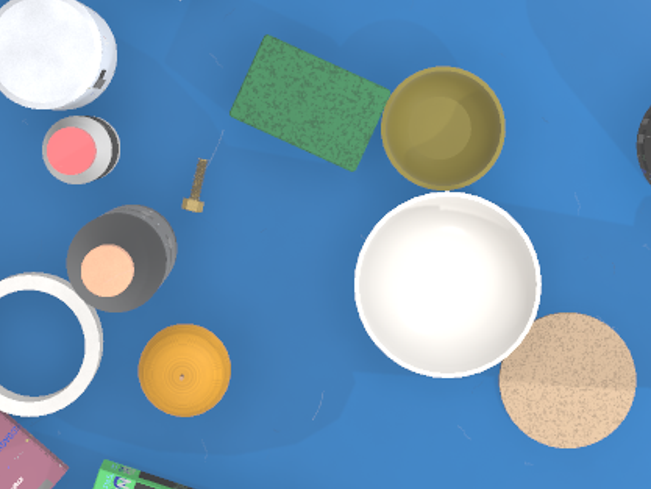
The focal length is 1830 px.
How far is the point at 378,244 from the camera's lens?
4.047ft

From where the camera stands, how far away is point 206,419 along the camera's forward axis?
4.132 feet

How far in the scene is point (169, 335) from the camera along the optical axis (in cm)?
121.1

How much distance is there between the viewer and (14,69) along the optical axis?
1.13 meters

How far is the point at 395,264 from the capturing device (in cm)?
125.0

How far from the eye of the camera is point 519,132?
125.0 cm

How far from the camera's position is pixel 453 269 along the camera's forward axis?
125.2cm

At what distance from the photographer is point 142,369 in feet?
3.98

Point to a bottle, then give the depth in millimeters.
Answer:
(122, 258), 1065 millimeters
